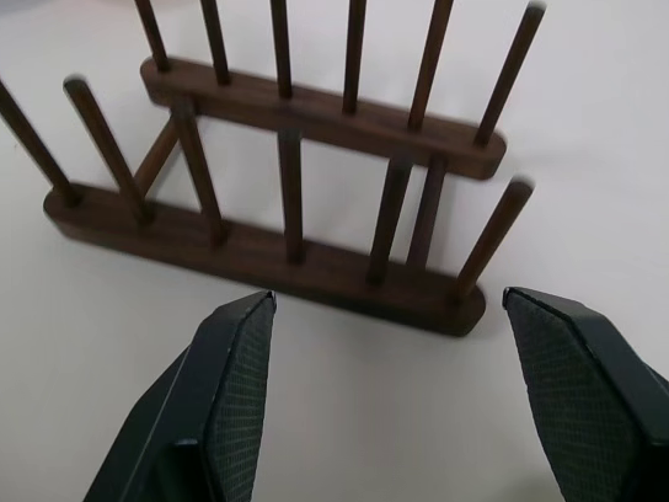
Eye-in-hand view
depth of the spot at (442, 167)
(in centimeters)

25.8 centimeters

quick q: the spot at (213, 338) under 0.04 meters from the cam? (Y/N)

N

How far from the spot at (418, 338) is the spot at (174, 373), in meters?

0.158 meters

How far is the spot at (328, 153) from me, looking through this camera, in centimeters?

27.0 centimeters

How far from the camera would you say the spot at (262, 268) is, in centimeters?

21.6 centimeters

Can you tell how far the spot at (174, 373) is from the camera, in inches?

2.8 inches

